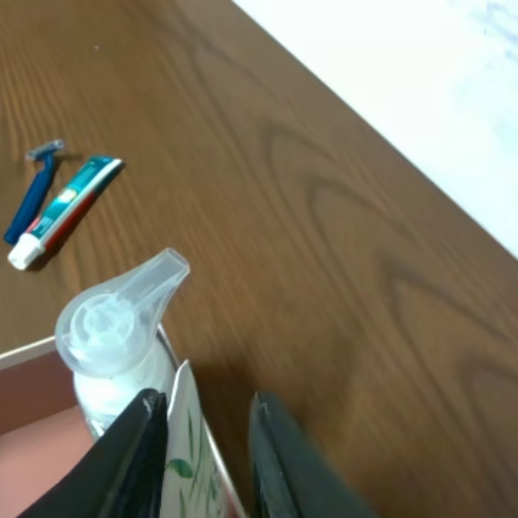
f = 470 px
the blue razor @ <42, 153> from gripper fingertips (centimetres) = 42
